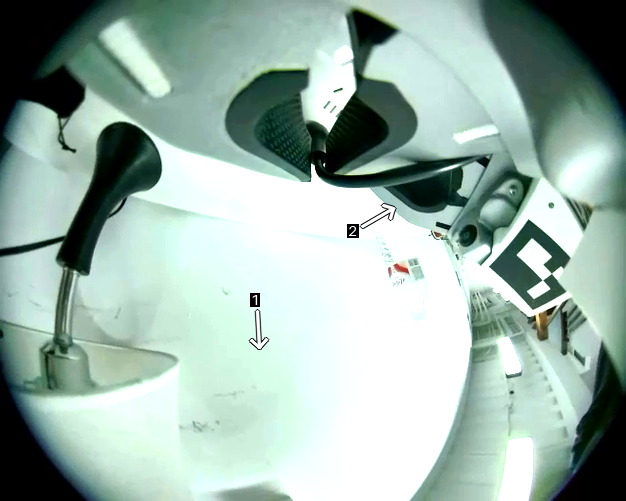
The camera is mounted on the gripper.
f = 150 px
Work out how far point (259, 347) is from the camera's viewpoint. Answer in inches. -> Around 7 inches
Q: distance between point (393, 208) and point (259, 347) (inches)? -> Around 10 inches
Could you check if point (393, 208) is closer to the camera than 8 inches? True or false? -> True
